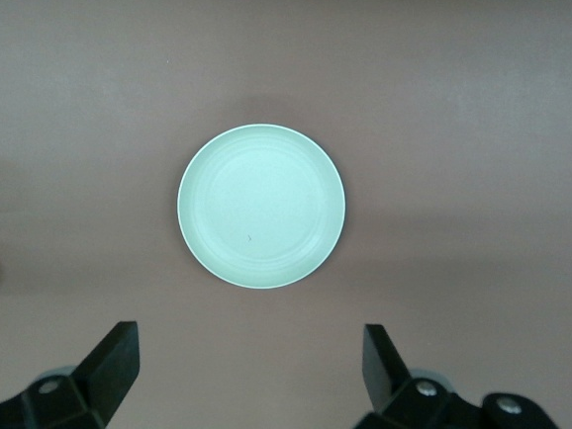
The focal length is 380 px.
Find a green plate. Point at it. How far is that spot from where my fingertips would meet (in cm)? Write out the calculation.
Where the fingertips would meet: pixel (254, 332), depth ≈ 16.4 cm
Green plate: pixel (262, 197), depth ≈ 53.0 cm
Ahead = object depth − fingertip depth = 53.0 − 16.4 = 36.6 cm
Right of the fingertips ≈ -1.2 cm
Down from the fingertips ≈ -5.4 cm
Straight-line distance = √(ahead² + right² + down²) = √(36.6² + (-1.2)² + (-5.4)²) = 37.0 cm
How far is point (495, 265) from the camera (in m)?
0.56
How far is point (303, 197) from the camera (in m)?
0.53
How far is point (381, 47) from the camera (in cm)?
51.6
